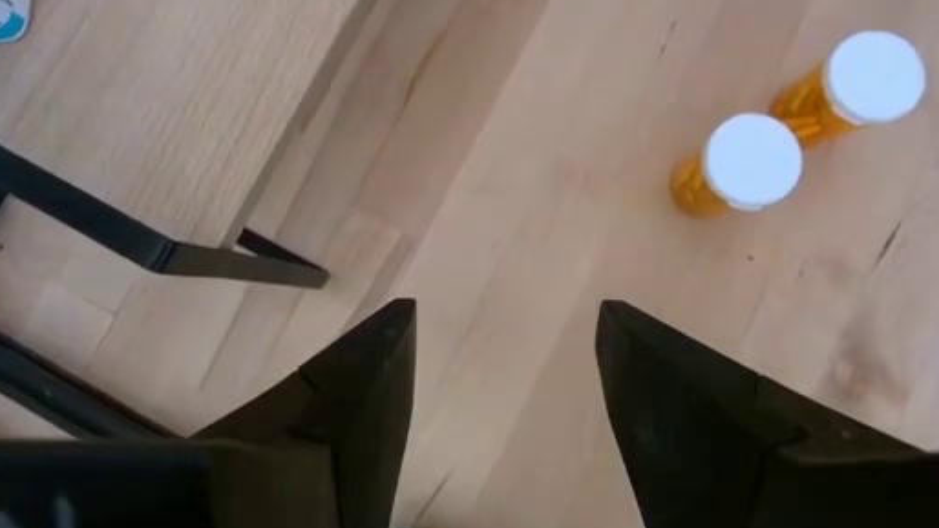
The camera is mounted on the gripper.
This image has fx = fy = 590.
Operator: What move in the plane perpendicular to the gripper's axis makes the tool tip face the tiny bottle near <863, 90> head-on in centimeters?
Robot: Adjust 18.2 centimetres to the right and 2.5 centimetres up.
Operator: To aim at the white cap near <753, 147>, where should the TCP go, across and up or down in centimeters?
Robot: It needs 12.8 centimetres to the right and 0.0 centimetres up.
Operator: what's the forward distance to the white cap near <753, 147> from the fingertips along the approach axis
In centimeters, please.
Robot: Approximately 17.3 centimetres.
Operator: Would the hand remain short of the tiny bottle near <863, 90> following a 10 centimetres forward move along its axis? True or false?
Robot: true
